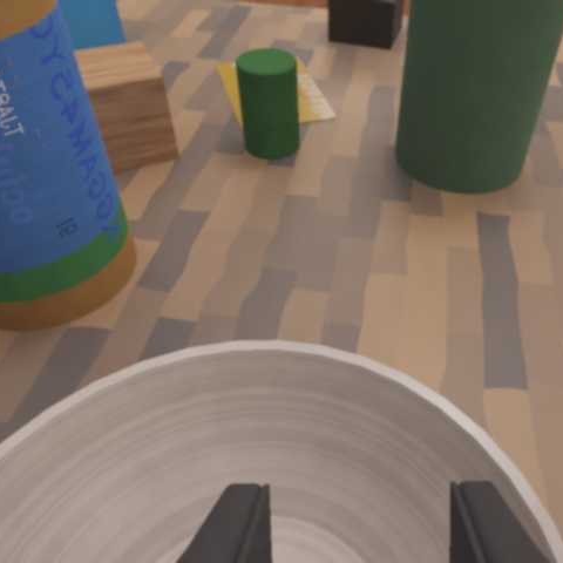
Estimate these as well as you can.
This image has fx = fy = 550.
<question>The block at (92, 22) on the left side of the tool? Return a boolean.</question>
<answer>true</answer>
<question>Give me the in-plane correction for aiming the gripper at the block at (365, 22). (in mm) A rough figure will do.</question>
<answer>right by 5 millimeters / up by 186 millimeters</answer>
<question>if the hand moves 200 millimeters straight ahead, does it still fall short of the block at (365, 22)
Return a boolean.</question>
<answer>true</answer>
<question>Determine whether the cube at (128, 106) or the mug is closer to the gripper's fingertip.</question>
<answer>the mug</answer>
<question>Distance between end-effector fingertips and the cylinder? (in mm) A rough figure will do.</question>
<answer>203 millimeters</answer>
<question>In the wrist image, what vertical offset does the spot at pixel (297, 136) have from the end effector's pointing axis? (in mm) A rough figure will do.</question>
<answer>up by 97 millimeters</answer>
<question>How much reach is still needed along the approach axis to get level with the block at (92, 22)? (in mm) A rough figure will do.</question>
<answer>261 millimeters</answer>
